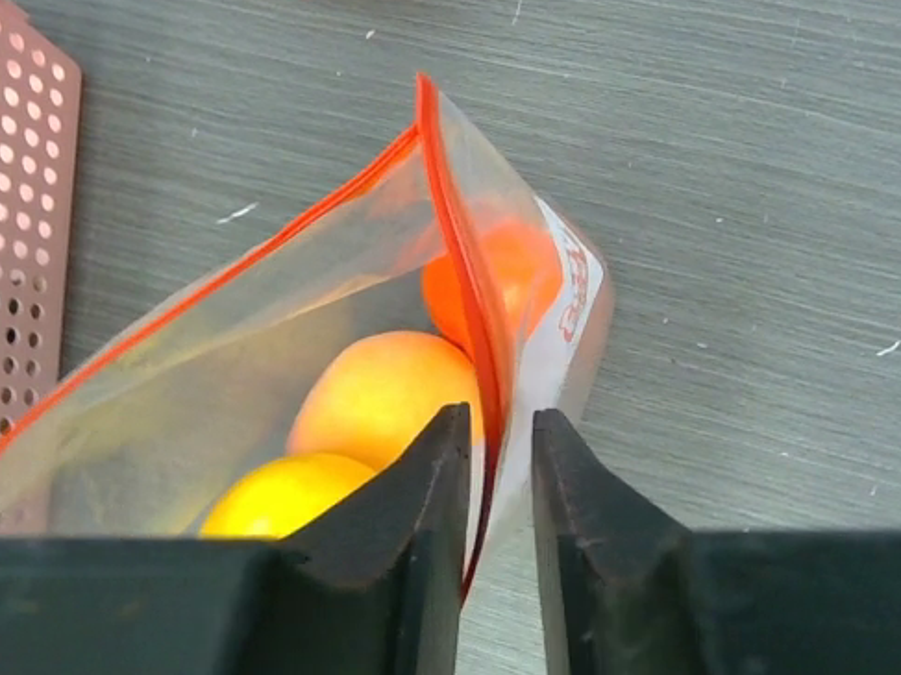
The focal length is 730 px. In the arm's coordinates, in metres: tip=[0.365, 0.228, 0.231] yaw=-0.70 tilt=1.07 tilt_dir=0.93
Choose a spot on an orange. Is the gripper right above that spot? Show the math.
Orange: pixel (431, 381)
Going straight down, the gripper lands at: (557, 454)
Error right in the image ≈ -0.046 m
Error up in the image ≈ 0.027 m
Image right, in the arm's axes = (cos(yaw), sin(yaw)) = (cos(-0.70), sin(-0.70)) = (0.765, -0.644)
Image up, in the arm's axes = (-sin(yaw), cos(yaw)) = (0.644, 0.765)
Move = error right · image right + error up · image up = -0.046 · (0.765, -0.644) + 0.027 · (0.644, 0.765) = (-0.018, 0.050) m
Target = tip + move = (0.365, 0.228) + (-0.018, 0.050) = (0.347, 0.278) m
Distance to move = √((-0.018)² + 0.050²) = 0.053 m
Lined up (within 0.02 m)? 0.053 ≥ 0.02, so no
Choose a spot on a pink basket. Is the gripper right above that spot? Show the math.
Pink basket: pixel (4, 91)
Going straight down, the gripper lands at: (557, 454)
Error right in the image ≈ -0.266 m
Error up in the image ≈ 0.175 m
Image right, in the arm's axes = (cos(yaw), sin(yaw)) = (cos(-0.70), sin(-0.70)) = (0.765, -0.644)
Image up, in the arm's axes = (-sin(yaw), cos(yaw)) = (0.644, 0.765)
Move = error right · image right + error up · image up = -0.266 · (0.765, -0.644) + 0.175 · (0.644, 0.765) = (-0.091, 0.305) m
Target = tip + move = (0.365, 0.228) + (-0.091, 0.305) = (0.274, 0.533) m
Distance to move = √((-0.091)² + 0.305²) = 0.318 m
Lined up (within 0.02 m)? 0.318 ≥ 0.02, so no
